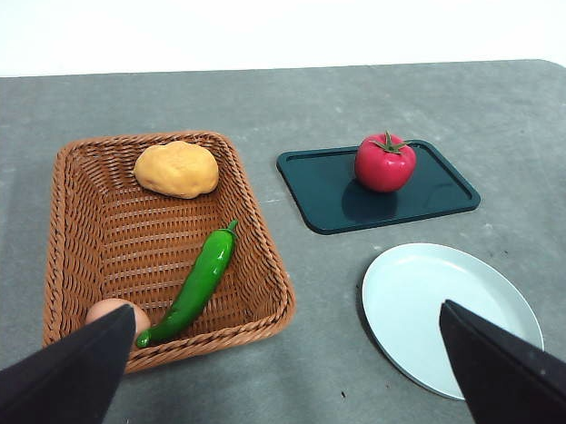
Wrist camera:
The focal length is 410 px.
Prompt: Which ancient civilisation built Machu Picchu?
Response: The Inca

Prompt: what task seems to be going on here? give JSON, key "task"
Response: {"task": "picking and placing food items between containers on a table"}

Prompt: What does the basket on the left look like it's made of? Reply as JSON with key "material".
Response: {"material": "woven wicker or wicker-look plastic"}

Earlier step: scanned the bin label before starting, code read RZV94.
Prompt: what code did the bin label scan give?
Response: RZV94

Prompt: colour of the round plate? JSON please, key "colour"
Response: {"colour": "white"}

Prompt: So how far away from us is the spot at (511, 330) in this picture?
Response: 43 centimetres

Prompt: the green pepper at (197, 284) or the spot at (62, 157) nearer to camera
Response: The green pepper at (197, 284)

